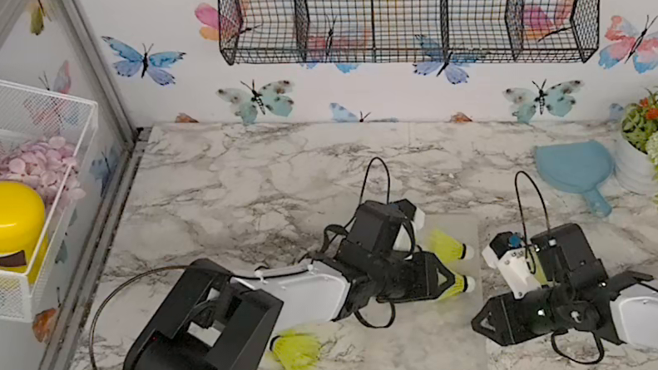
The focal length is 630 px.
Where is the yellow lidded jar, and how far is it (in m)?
(5, 222), 0.641 m
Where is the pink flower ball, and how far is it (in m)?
(50, 165), 0.705 m
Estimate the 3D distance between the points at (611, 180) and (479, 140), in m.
0.26
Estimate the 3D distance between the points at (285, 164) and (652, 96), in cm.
67.0
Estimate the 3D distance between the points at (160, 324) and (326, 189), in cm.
62.6
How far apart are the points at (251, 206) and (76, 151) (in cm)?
41.1
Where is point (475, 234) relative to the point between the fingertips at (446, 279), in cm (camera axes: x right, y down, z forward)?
5.1, -6.6, 5.0
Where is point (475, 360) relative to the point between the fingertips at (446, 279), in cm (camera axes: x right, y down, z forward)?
4.1, 11.6, -2.9
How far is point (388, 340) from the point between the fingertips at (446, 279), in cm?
12.7
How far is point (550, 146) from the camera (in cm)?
122.0
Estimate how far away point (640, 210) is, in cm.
111.9
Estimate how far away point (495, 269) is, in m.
0.87
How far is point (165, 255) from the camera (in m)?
1.06
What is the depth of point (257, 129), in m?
1.25
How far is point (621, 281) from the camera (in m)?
0.70
